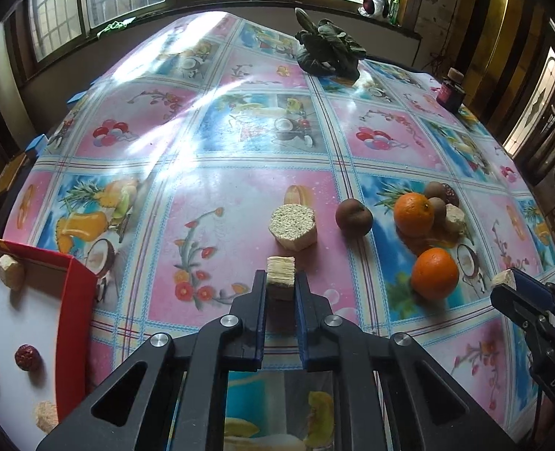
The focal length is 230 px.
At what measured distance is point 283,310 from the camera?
4.84 inches

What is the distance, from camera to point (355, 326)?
0.07m

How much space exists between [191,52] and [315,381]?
418 millimetres

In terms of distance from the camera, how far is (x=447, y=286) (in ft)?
0.36

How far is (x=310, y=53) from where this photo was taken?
30.2 centimetres

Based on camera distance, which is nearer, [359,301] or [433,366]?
[433,366]

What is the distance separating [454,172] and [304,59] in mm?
286

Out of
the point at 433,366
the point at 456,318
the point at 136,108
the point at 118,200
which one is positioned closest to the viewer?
the point at 433,366

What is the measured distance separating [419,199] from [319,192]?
77 millimetres

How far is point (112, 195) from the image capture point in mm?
159

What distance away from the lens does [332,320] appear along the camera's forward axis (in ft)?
0.25

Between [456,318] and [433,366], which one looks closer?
[433,366]

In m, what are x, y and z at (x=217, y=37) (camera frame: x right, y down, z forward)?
(-0.109, -0.336, 0.293)

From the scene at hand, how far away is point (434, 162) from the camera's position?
211mm

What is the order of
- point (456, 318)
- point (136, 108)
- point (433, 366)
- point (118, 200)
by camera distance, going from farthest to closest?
point (136, 108)
point (118, 200)
point (456, 318)
point (433, 366)

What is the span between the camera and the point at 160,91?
0.23 m

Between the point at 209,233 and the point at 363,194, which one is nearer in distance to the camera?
the point at 209,233

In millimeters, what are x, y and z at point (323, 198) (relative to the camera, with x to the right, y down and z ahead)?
(34, -20, 168)

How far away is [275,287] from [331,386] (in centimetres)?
6.6

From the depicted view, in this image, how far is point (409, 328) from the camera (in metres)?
0.12

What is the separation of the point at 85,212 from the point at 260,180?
0.16 m

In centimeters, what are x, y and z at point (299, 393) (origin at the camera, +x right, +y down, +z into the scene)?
(1.2, 8.9, 9.7)

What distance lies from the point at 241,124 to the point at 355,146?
0.12 metres
